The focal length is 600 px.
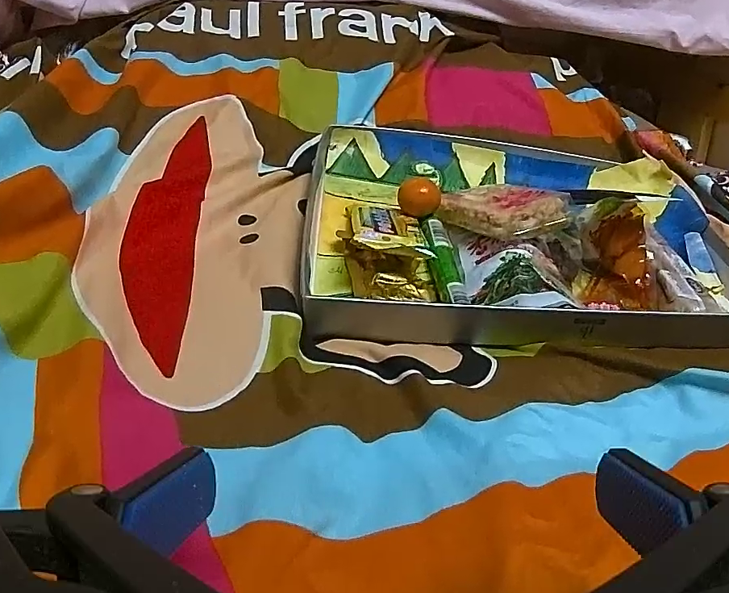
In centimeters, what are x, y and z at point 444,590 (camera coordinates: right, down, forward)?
(2.7, 10.3, 19.1)

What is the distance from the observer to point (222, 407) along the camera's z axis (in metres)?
0.278

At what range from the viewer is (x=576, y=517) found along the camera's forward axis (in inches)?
8.61

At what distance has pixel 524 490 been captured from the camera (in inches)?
9.21

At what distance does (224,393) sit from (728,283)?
1.316 feet

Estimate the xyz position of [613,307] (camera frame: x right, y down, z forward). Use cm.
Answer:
(17.1, 0.7, 38.7)

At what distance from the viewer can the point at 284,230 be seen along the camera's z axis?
1.389ft

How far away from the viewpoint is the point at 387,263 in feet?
1.357

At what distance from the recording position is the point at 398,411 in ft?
0.974

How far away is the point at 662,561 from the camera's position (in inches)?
2.63

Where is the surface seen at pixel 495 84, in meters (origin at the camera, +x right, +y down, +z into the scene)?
(0.139, -0.231, 0.609)

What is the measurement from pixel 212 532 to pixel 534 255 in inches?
11.77

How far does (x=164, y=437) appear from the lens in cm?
24.1

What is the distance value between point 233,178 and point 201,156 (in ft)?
0.113

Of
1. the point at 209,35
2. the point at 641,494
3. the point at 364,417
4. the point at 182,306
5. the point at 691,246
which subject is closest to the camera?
the point at 641,494

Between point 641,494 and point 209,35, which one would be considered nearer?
point 641,494

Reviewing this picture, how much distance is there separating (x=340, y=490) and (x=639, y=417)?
0.173m

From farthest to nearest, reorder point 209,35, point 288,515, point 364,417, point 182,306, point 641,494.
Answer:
point 209,35 > point 182,306 > point 364,417 > point 288,515 > point 641,494

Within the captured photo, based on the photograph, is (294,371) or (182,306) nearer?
(294,371)

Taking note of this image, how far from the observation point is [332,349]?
350 millimetres

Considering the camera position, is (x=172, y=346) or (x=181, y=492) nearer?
(x=181, y=492)

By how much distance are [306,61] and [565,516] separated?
1.692 ft

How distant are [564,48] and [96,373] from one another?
0.810 meters
